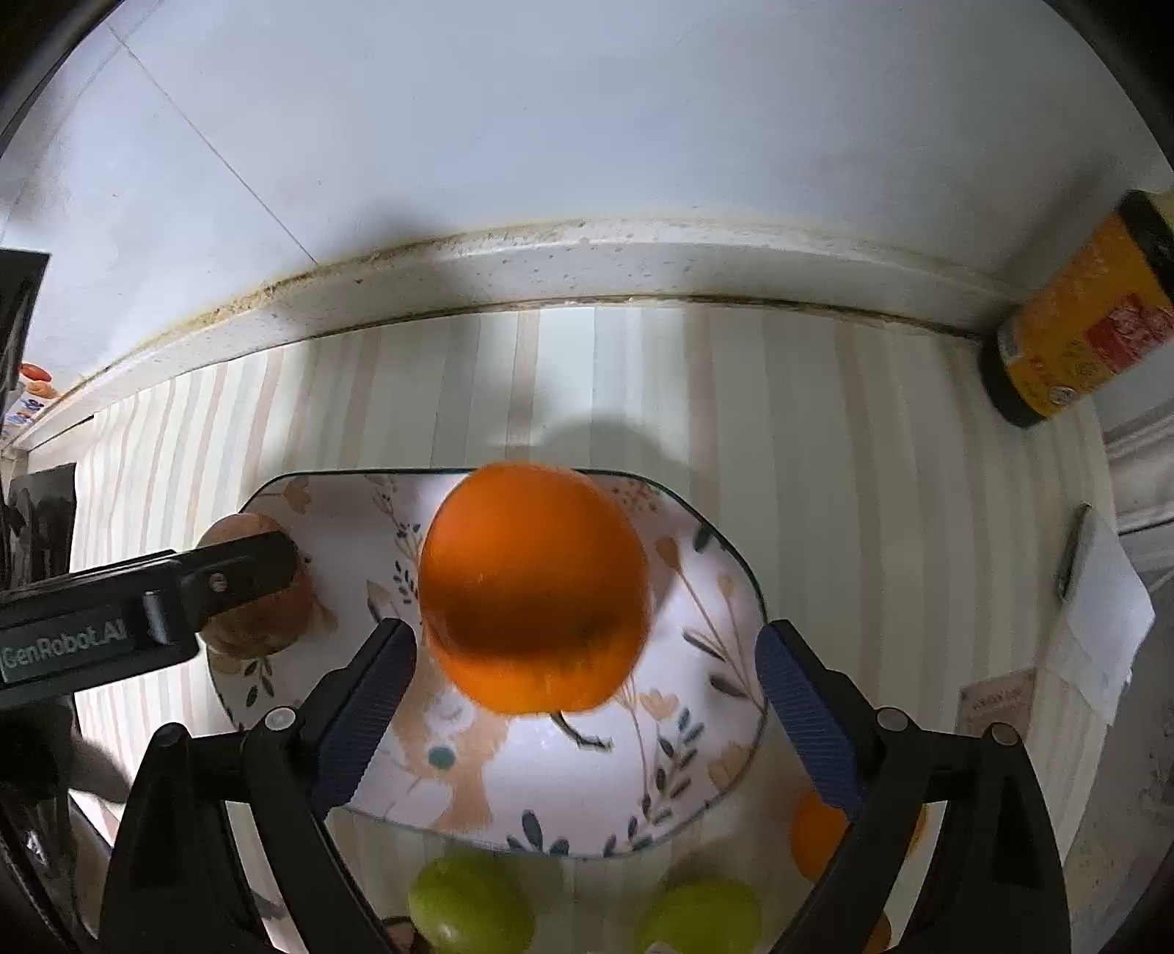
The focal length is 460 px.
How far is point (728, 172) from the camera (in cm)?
14.2
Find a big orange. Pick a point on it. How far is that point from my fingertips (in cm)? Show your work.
Where the fingertips would meet: pixel (587, 625), depth ≈ 12.9 cm
Big orange: pixel (532, 564), depth ≈ 11.4 cm
Ahead = object depth − fingertip depth = 11.4 − 12.9 = -1.5 cm
Right of the fingertips ≈ -1.4 cm
Down from the fingertips ≈ -2.0 cm
Straight-line distance = √(ahead² + right² + down²) = √((-1.5)² + (-1.4)² + (-2.0)²) = 2.9 cm
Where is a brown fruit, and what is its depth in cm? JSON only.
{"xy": [250, 630], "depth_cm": 14.6}
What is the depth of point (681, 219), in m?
0.173
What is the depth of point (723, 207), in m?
0.162
